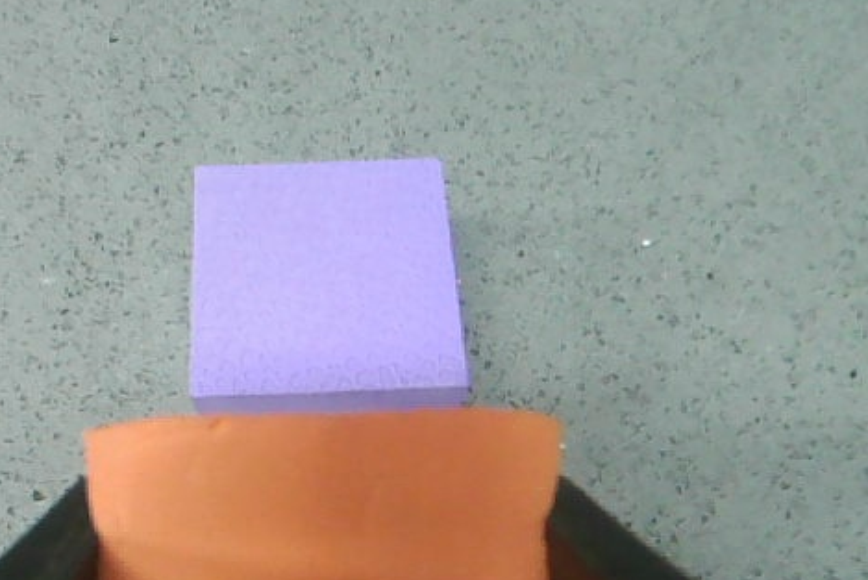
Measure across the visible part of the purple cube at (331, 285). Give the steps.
True size ≈ 5.9 cm
Endpoints: (193, 290), (456, 282)
Size in pixels = sqrt((456 - 193)^2 + (290 - 282)^2) = 263 px
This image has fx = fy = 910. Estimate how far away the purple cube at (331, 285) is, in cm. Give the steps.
Distance = focal length * true size / size in pixels = 910 * 5.9 / 263 = 20.4 cm
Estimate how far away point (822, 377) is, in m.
0.257
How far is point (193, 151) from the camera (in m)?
0.297
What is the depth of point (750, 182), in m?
0.287
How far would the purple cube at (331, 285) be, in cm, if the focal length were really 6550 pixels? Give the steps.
Distance = focal length * true size / size in pixels = 6550 * 5.9 / 263 = 146.9 cm
